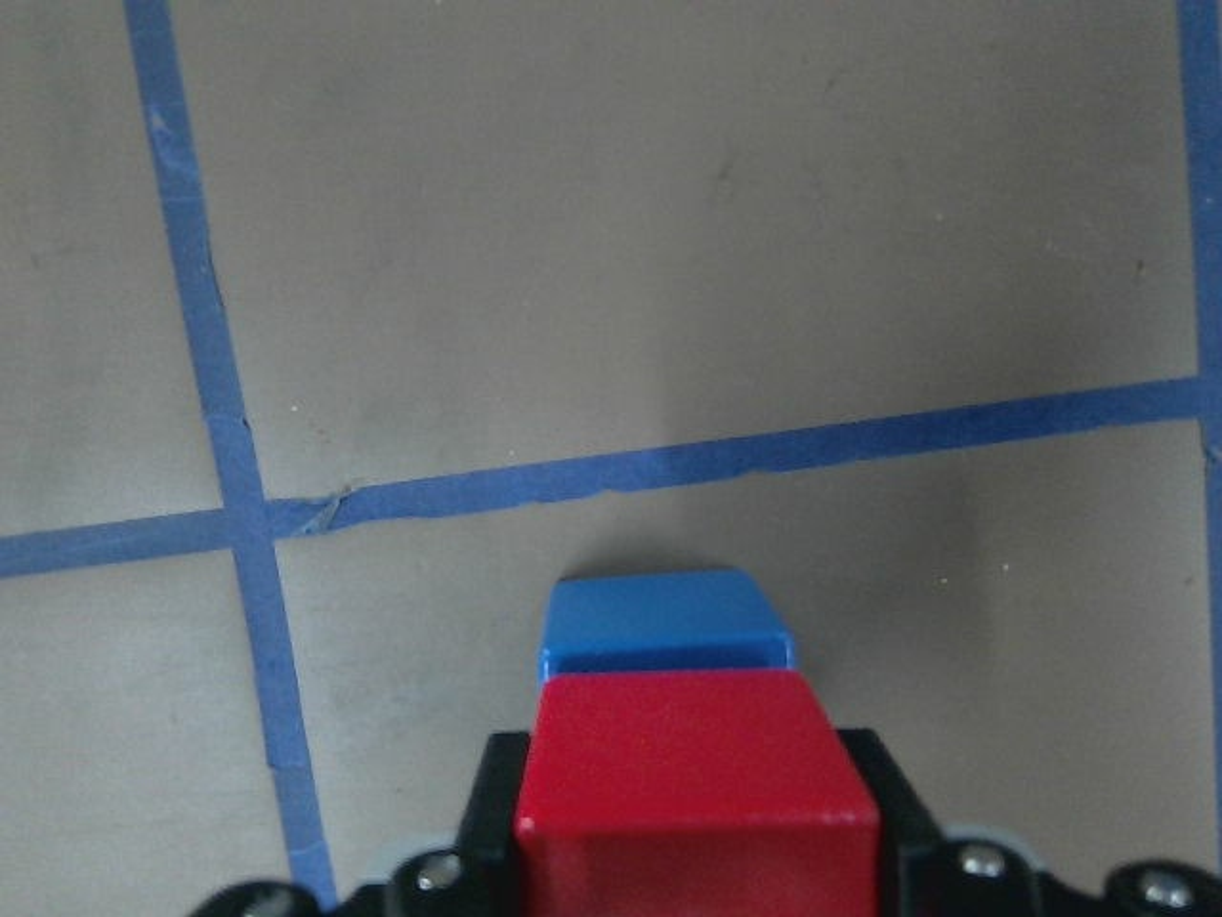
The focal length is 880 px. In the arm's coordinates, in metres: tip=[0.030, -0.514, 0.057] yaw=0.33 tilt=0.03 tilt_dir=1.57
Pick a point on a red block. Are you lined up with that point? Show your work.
Red block: at (688, 784)
Spot straight below the gripper: (682, 784)
Offset right in the picture ≈ -0.002 m
Offset up in the picture ≈ 0.016 m
Picture right, in the arm's axes = (cos(yaw), sin(yaw)) = (cos(0.33), sin(0.33)) = (0.946, 0.324)
Picture up, in the arm's axes = (-sin(yaw), cos(yaw)) = (-0.324, 0.946)
Move = offset right × picture right + offset up × picture up = -0.002 × (0.946, 0.324) + 0.016 × (-0.324, 0.946) = (-0.007, 0.014) m
New position = tip + move = (0.030, -0.514) + (-0.007, 0.014) = (0.023, -0.500) m
Distance to move = √((-0.007)² + 0.014²) = 0.016 m
Lined up (within 0.02 m)? 0.016 < 0.02, so yes
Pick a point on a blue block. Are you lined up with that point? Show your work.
Blue block: at (665, 621)
Spot straight below the gripper: (682, 784)
Offset right in the picture ≈ -0.001 m
Offset up in the picture ≈ 0.024 m
Picture right, in the arm's axes = (cos(yaw), sin(yaw)) = (cos(0.33), sin(0.33)) = (0.946, 0.324)
Picture up, in the arm's axes = (-sin(yaw), cos(yaw)) = (-0.324, 0.946)
Move = offset right × picture right + offset up × picture up = -0.001 × (0.946, 0.324) + 0.024 × (-0.324, 0.946) = (-0.009, 0.022) m
New position = tip + move = (0.030, -0.514) + (-0.009, 0.022) = (0.021, -0.492) m
Distance to move = √((-0.009)² + 0.022²) = 0.024 m
Lined up (within 0.02 m)? 0.024 ≥ 0.02, so no
